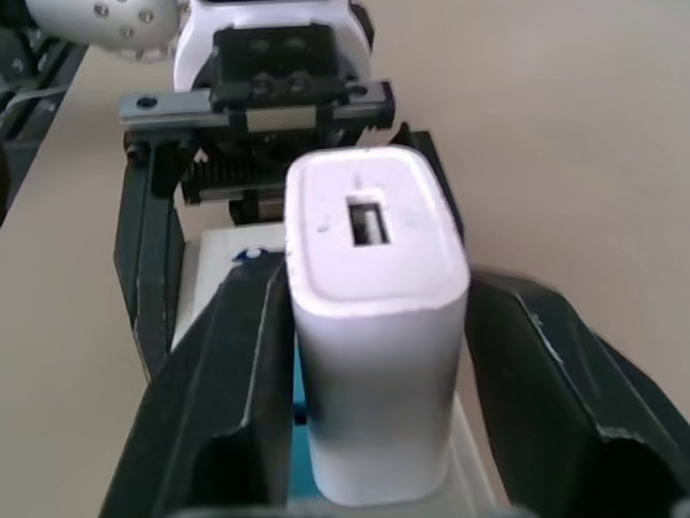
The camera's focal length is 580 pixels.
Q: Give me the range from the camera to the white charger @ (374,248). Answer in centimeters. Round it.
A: 8 centimeters.
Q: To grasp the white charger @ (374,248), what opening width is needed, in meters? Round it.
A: 0.02 meters.
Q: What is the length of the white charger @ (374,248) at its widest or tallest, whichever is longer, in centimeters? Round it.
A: 6 centimeters.
